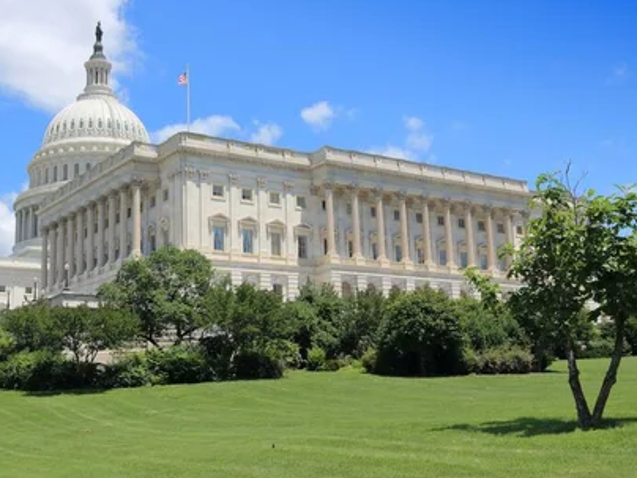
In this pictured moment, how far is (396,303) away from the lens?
57.3 m

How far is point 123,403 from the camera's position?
4152 cm

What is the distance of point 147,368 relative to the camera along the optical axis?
4966 cm

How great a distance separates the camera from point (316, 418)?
31.2 meters

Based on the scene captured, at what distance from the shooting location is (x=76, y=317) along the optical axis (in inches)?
1957

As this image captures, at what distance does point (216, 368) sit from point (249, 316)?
3869 millimetres

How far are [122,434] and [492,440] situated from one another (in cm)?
1620

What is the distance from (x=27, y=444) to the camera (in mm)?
30998

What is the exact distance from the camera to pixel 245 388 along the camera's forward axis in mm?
45601

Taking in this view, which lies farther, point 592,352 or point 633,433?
point 592,352

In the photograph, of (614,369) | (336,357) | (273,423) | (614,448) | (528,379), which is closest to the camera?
(614,448)

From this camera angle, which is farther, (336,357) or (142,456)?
(336,357)

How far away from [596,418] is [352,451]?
6190mm

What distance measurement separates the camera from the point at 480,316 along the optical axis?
6134 cm

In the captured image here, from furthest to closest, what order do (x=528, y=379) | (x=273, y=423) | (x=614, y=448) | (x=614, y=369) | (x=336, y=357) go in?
(x=336, y=357) → (x=528, y=379) → (x=273, y=423) → (x=614, y=369) → (x=614, y=448)

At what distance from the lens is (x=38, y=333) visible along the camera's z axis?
2006 inches

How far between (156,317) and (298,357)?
35.6ft

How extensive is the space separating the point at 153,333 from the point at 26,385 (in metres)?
9.66

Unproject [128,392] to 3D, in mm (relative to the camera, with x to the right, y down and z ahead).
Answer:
(-10715, 8639, 45575)

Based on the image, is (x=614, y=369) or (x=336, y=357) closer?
(x=614, y=369)

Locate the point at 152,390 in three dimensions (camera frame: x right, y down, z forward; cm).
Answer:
(-942, 858, 4583)

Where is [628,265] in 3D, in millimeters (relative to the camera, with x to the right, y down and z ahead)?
(7721, 668, 21107)

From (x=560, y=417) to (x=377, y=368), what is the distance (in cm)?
3338
